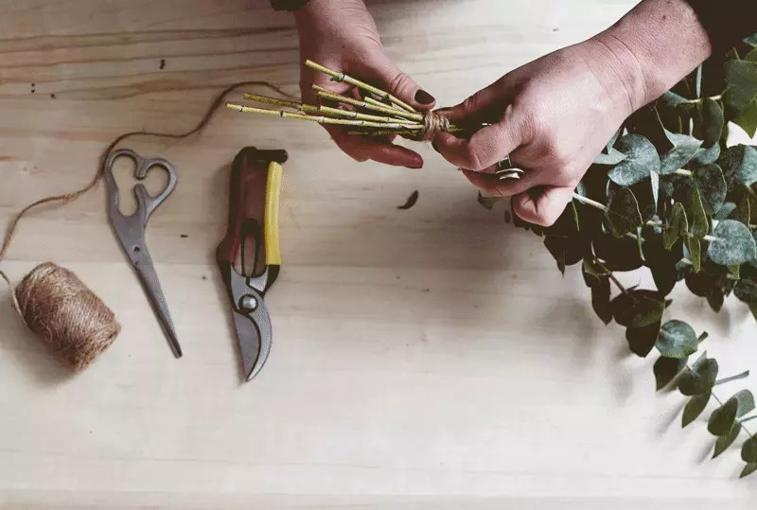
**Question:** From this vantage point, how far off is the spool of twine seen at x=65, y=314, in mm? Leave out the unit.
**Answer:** 830

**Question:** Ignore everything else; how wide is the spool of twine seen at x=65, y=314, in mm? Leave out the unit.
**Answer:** 56

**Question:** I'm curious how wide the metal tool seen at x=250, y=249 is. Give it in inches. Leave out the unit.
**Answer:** 2.0

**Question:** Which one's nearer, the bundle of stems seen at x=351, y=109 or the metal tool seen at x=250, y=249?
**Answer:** bundle of stems

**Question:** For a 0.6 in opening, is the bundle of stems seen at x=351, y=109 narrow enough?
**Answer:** No.

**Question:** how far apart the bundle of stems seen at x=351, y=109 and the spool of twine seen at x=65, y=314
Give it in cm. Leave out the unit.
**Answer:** 29.3

